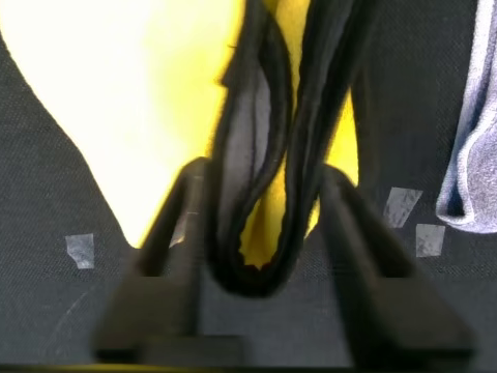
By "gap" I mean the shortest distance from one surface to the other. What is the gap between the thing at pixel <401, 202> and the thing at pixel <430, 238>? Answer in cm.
1.0

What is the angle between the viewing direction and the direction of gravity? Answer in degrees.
24

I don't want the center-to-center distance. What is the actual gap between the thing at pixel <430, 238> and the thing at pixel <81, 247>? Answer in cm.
21.0

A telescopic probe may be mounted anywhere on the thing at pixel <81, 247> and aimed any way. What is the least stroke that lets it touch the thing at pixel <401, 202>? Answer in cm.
18.5

